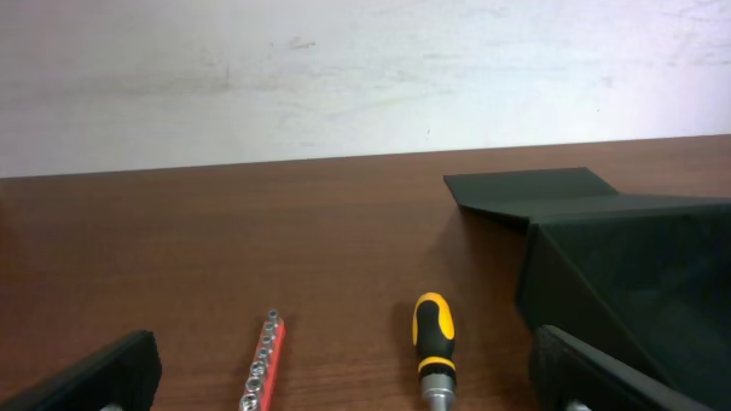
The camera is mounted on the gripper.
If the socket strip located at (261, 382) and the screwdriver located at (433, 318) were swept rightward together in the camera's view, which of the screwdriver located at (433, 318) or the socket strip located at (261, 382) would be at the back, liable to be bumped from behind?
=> the socket strip
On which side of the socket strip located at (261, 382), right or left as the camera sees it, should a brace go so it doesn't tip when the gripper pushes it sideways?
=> left
